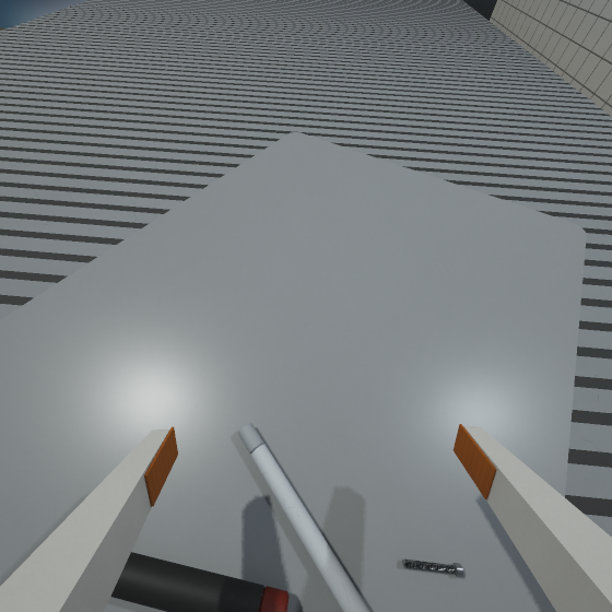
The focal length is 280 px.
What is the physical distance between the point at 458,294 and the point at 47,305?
1.022 ft

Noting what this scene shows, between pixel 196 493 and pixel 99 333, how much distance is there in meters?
0.126

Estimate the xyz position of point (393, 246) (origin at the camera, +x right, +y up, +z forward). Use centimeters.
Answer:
(7.9, 5.4, 25.5)

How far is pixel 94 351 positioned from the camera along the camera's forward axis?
0.187 metres

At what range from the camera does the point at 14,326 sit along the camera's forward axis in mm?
197

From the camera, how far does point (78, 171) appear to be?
1.022 ft

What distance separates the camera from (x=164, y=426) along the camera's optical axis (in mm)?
162

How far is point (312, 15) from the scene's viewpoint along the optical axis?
0.800m

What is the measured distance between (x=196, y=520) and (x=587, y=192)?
0.471m

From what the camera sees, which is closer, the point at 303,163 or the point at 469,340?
the point at 469,340

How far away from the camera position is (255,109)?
1.375 ft

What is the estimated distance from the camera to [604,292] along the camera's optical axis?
0.761 feet

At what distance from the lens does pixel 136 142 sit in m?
0.352

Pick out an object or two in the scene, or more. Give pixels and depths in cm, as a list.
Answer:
- marker [192, 589]: 11.4 cm
- pen [303, 524]: 13.1 cm
- bolt [435, 566]: 12.8 cm

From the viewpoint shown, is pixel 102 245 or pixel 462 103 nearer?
pixel 102 245

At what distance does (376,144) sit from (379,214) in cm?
14.8

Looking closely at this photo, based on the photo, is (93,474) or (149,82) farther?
(149,82)

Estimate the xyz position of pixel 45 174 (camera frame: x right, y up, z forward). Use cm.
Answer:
(-28.2, 14.3, 30.6)
